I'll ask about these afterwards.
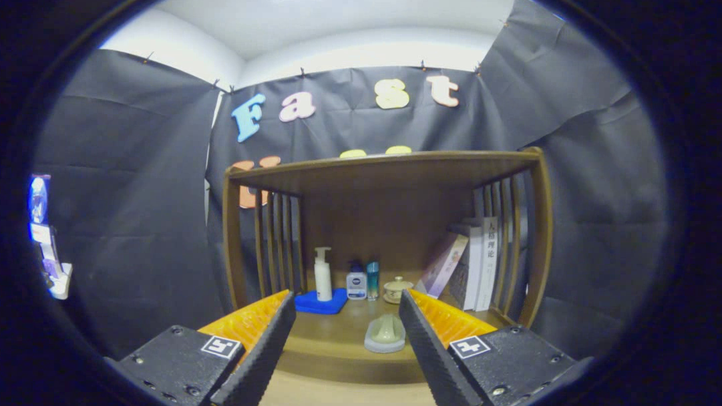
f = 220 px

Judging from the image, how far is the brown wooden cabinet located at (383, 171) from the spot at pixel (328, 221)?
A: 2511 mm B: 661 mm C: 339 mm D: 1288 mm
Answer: C
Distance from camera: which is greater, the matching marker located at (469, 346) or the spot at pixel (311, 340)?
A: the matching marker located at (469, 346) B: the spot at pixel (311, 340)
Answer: B
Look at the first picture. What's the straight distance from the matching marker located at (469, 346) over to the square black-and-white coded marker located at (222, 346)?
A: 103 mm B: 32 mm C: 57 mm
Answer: A
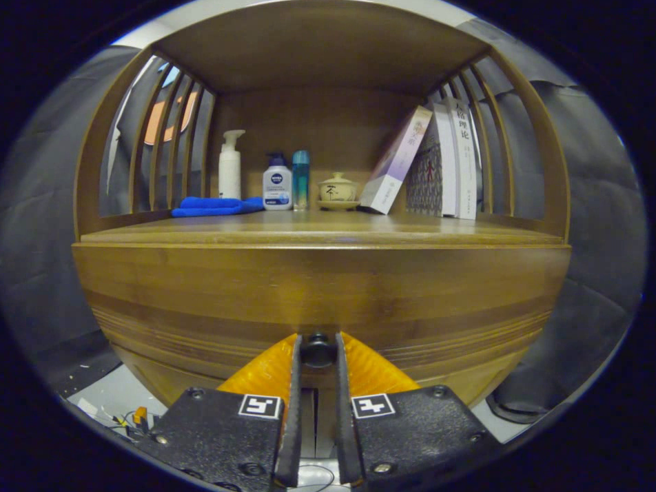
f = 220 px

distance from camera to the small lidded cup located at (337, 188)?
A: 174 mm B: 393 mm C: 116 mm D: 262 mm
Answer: B
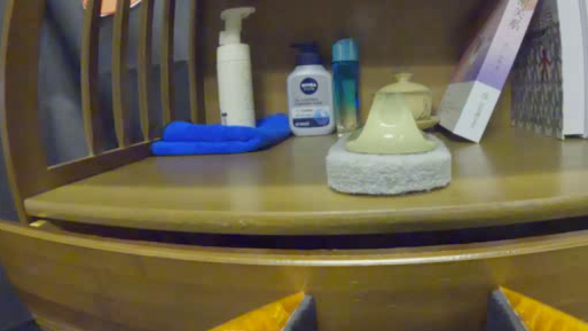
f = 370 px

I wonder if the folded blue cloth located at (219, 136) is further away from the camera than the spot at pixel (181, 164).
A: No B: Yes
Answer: B
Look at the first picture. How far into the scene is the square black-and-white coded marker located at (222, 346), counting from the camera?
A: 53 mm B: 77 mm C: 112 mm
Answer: A
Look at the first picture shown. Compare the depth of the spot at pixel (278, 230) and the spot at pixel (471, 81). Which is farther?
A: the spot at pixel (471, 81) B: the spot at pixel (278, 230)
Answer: A
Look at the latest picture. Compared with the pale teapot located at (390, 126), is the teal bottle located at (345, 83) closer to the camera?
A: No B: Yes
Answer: A
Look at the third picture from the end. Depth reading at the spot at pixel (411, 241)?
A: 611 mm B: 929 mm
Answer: A
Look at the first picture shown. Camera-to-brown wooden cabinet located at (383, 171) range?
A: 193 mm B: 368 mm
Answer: B
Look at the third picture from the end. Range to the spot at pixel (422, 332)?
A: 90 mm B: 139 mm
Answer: A
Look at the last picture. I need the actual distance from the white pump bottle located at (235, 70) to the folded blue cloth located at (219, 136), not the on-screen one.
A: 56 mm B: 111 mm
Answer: B
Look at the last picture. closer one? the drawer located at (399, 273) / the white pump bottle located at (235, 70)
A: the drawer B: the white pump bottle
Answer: A
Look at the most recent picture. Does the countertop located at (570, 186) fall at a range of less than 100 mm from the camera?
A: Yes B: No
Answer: B
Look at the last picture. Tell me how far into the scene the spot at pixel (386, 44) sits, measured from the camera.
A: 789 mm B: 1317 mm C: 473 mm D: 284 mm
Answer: C
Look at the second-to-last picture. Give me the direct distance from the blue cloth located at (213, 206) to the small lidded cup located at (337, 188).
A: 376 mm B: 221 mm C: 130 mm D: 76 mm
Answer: B
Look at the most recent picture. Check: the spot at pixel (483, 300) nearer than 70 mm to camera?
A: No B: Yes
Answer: A
